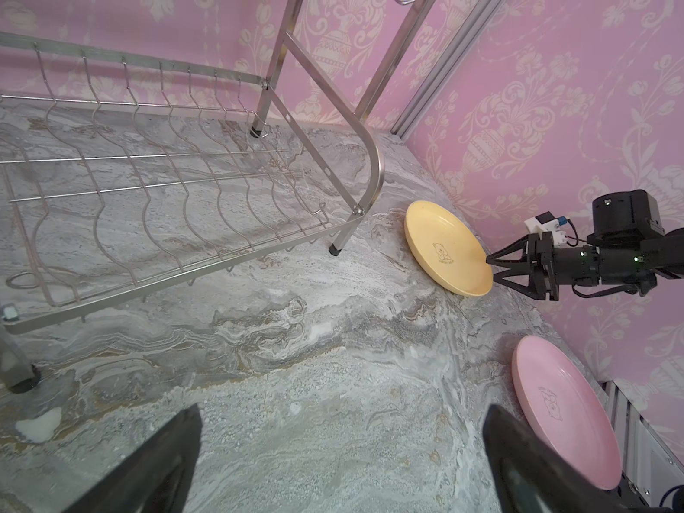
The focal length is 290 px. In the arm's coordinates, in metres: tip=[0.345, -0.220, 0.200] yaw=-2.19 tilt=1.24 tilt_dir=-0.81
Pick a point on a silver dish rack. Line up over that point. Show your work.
Silver dish rack: at (194, 161)
Spot straight below the gripper: (219, 484)
Error right in the image: about -0.114 m
Error up in the image: about 0.318 m
Image right, in the arm's axes = (cos(yaw), sin(yaw)) = (cos(-2.19), sin(-2.19)) = (-0.580, -0.814)
Image up, in the arm's axes = (-sin(yaw), cos(yaw)) = (0.814, -0.580)
Move = error right * image right + error up * image up = -0.114 * (-0.580, -0.814) + 0.318 * (0.814, -0.580) = (0.325, -0.092) m
Target = tip + move = (0.345, -0.220) + (0.325, -0.092) = (0.670, -0.312) m
Distance to move = sqrt(0.325^2 + (-0.092)^2) = 0.338 m
Lined up already (within 0.02 m)? 0.338 >= 0.02, so no
